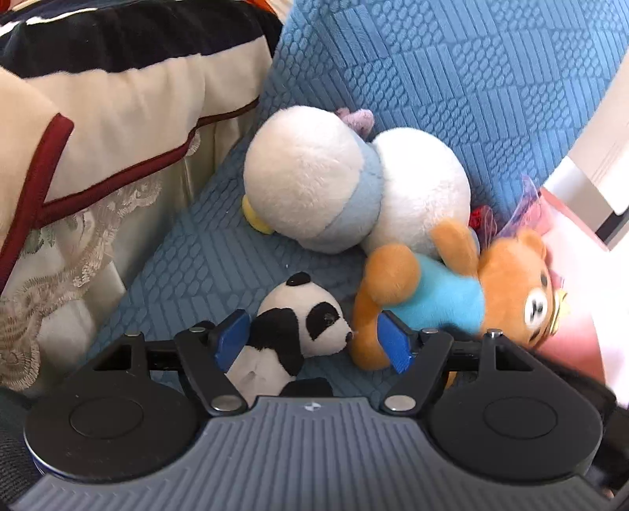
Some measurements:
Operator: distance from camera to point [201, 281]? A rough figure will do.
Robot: About 21 cm
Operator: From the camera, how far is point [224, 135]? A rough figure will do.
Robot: About 27 cm
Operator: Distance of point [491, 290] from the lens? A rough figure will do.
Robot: About 19 cm
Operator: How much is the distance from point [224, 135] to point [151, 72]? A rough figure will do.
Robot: About 12 cm
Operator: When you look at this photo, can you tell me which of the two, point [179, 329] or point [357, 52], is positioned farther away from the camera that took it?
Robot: Point [357, 52]
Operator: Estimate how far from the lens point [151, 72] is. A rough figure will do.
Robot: About 16 cm
